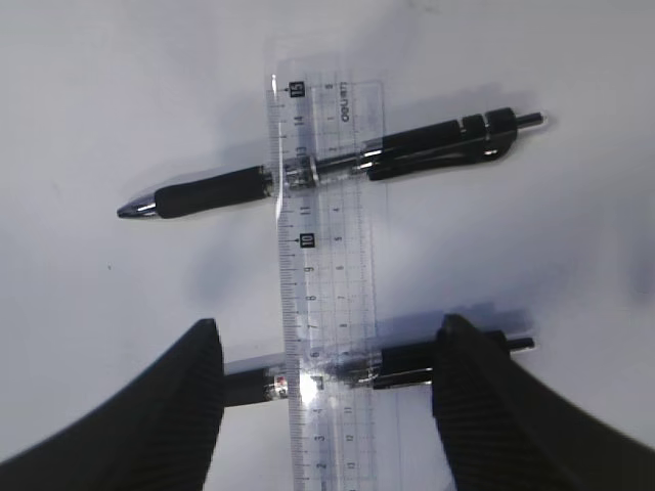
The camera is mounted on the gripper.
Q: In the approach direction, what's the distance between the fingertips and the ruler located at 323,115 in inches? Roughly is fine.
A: 3 inches
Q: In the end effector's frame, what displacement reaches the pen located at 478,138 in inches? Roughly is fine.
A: Right by 2 inches, up by 1 inch, forward by 2 inches
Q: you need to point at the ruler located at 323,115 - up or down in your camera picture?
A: Up
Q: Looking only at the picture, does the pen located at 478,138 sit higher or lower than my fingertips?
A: Higher
